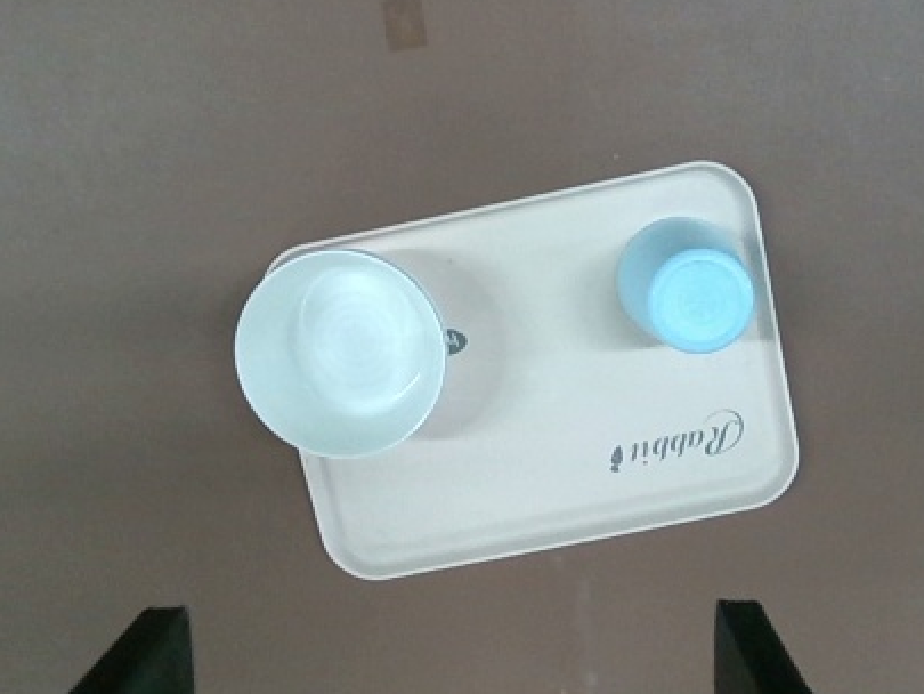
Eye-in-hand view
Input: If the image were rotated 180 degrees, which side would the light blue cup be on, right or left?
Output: Left.
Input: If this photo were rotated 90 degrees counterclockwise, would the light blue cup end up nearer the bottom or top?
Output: Top.
